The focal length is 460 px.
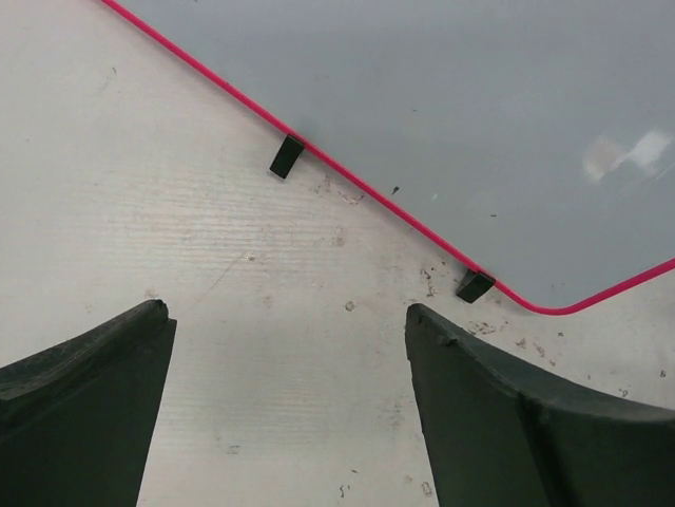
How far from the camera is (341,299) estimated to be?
0.326m

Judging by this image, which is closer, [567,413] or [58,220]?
[567,413]

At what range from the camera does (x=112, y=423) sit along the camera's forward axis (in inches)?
3.88

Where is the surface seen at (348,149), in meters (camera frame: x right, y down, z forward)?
(0.007, -0.072, 0.322)

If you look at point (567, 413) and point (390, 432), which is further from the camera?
point (390, 432)

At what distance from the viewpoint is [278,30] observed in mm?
300

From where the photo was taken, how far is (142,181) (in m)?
0.300

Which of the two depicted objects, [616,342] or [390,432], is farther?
[616,342]

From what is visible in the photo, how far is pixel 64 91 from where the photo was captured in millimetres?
291

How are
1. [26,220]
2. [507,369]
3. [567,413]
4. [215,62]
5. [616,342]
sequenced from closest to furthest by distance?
[567,413]
[507,369]
[26,220]
[215,62]
[616,342]

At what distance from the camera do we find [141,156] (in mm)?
300

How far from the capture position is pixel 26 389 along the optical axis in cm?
7.2

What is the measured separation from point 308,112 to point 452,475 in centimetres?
26.7

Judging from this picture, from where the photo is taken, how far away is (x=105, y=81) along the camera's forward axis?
29.7cm

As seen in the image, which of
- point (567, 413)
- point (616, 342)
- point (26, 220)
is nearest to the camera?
point (567, 413)

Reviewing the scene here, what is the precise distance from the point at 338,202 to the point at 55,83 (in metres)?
0.207

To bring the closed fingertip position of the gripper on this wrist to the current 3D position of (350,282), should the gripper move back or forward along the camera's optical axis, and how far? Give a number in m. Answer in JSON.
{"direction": "forward", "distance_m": 0.179}

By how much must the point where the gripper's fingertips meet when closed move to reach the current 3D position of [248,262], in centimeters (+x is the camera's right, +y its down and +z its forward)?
(-4.5, -1.3, 16.5)

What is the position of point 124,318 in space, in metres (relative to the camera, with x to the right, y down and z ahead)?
(-0.057, 0.017, 0.117)

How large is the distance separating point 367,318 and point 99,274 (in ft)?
0.611

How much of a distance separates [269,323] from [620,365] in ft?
0.905

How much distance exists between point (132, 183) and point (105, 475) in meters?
0.241

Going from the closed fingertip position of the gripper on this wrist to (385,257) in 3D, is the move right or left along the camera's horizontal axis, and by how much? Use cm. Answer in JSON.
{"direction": "right", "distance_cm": 5.1}

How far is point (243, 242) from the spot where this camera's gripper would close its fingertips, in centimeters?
17.4

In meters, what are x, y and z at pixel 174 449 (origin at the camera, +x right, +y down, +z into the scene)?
(-0.110, 0.132, 0.297)

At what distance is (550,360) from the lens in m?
0.357

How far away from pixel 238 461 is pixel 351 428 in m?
0.082
